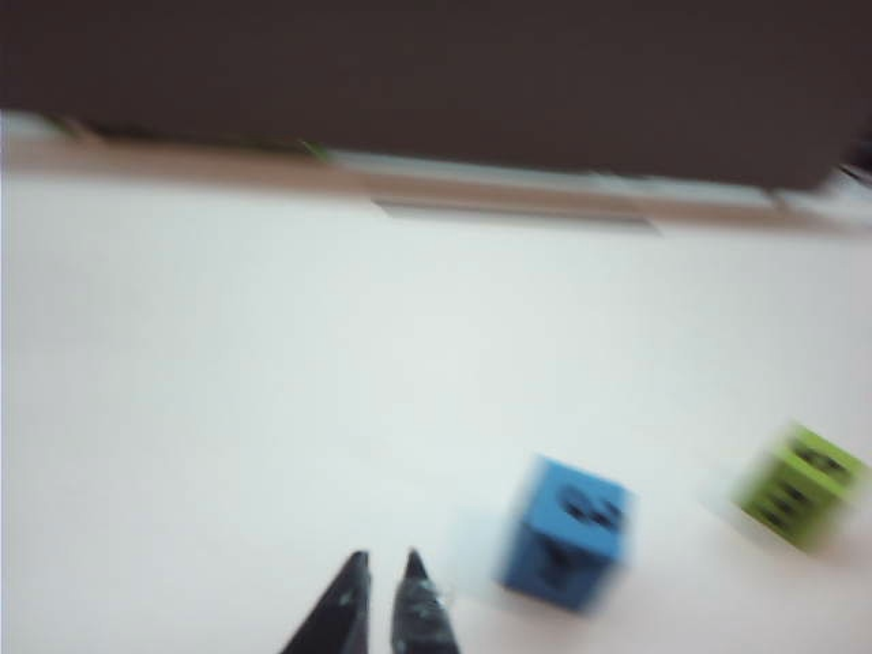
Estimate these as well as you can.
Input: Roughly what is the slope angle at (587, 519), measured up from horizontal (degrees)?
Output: Roughly 5 deg
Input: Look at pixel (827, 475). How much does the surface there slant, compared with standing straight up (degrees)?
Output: Roughly 81 deg
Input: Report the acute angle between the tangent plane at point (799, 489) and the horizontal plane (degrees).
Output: Roughly 87 deg
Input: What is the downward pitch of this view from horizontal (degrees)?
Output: Roughly 32 deg
